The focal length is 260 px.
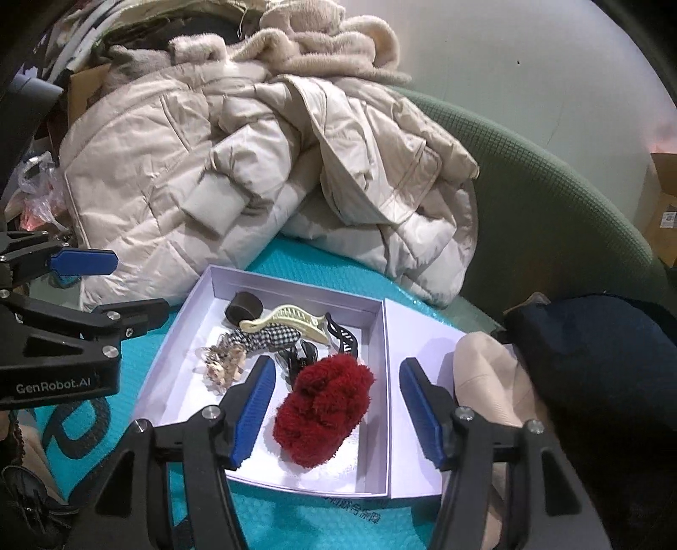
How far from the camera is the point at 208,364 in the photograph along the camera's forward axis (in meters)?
0.23

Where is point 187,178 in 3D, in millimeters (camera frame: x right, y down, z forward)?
(-208, -158, 293)

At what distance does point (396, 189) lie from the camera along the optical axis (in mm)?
412

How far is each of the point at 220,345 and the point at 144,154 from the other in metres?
0.30

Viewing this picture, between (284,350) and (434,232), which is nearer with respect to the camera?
(284,350)

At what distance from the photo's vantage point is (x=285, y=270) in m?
0.37

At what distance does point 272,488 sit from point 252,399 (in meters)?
0.13

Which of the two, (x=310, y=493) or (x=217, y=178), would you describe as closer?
(x=310, y=493)

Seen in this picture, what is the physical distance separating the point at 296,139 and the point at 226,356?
0.29 m

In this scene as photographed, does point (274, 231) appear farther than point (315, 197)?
No

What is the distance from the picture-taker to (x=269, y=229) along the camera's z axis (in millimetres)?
324

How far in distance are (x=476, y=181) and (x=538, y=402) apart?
37.0cm

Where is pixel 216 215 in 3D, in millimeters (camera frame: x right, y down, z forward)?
(-141, -89, 273)

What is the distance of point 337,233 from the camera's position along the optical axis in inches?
14.41

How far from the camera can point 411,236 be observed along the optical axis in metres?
0.38

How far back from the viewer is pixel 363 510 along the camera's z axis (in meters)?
0.19

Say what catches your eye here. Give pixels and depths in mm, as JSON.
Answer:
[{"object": "red scrunchie", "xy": [323, 408], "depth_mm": 191}, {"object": "box lid", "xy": [423, 338], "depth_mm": 300}, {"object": "white box", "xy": [295, 291], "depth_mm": 318}]

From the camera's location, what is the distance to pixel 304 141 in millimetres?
329
